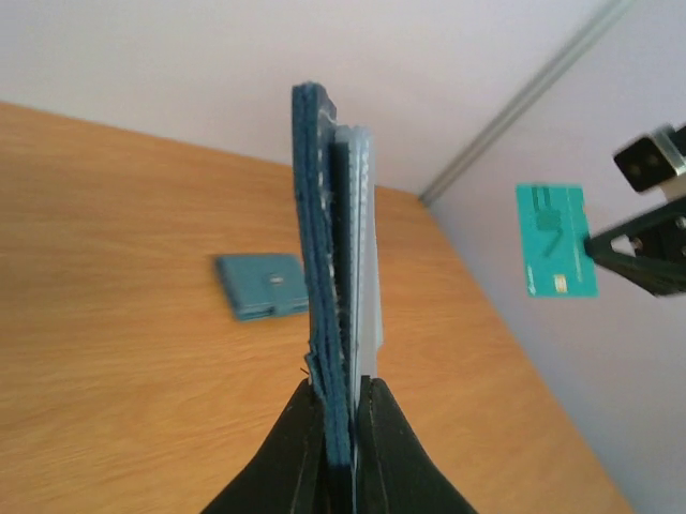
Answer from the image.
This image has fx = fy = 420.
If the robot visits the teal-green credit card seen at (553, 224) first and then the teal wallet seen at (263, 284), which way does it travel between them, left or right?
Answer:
left
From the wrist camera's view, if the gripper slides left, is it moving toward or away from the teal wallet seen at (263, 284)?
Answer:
toward
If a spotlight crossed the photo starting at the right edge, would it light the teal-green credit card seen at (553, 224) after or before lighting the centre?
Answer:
before
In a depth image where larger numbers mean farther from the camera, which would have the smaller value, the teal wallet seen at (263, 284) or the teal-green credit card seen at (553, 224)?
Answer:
the teal-green credit card
